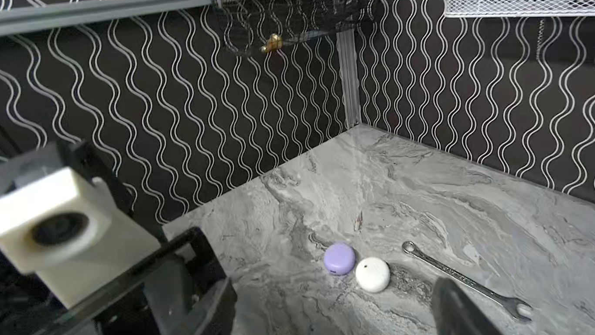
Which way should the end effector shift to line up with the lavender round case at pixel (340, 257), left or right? right
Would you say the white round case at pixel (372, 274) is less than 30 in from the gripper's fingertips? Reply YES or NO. YES
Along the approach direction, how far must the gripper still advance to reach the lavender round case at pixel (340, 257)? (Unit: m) 0.254
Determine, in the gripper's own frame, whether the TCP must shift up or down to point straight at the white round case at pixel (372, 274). down
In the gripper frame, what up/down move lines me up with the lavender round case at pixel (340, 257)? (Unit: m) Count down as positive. 0.275
